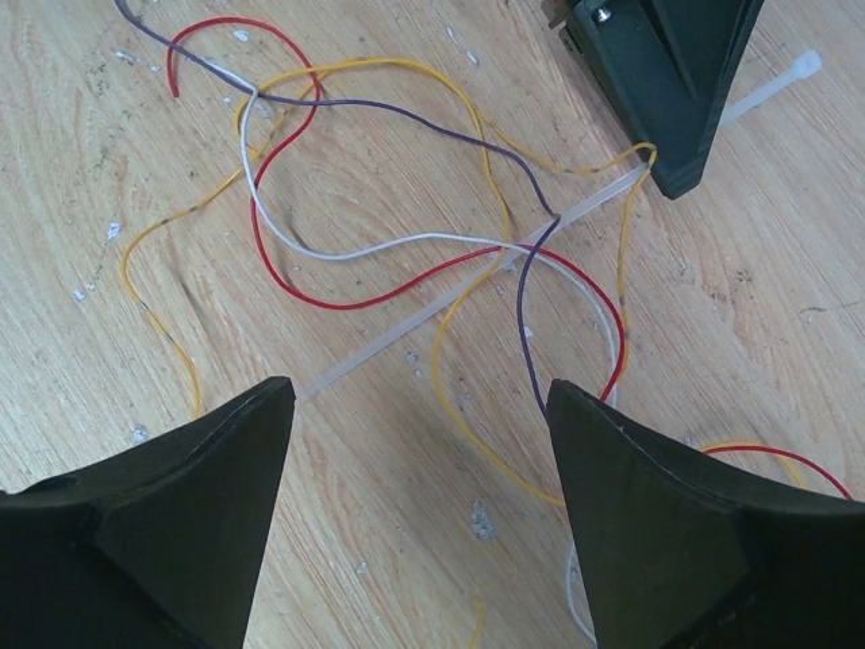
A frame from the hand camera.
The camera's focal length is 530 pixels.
Q: What forward distance along the approach axis separates the fingertips from the short straight pale strip in centimeters? Format: JSON
A: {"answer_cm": 23.7}
Q: how much to nudge the hand left or right for the short straight pale strip
Use centimeters. Format: JSON Positive means right.
A: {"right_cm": 22.4}
